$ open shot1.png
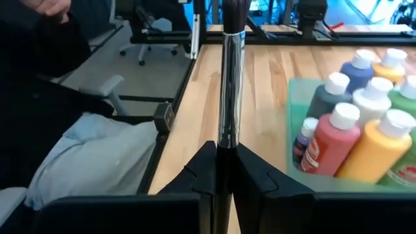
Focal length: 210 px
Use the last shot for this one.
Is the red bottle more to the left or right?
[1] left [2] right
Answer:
[2]
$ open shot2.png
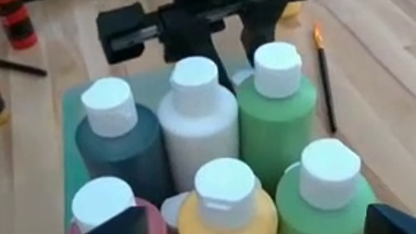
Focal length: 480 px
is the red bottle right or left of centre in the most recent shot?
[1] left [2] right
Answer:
[1]
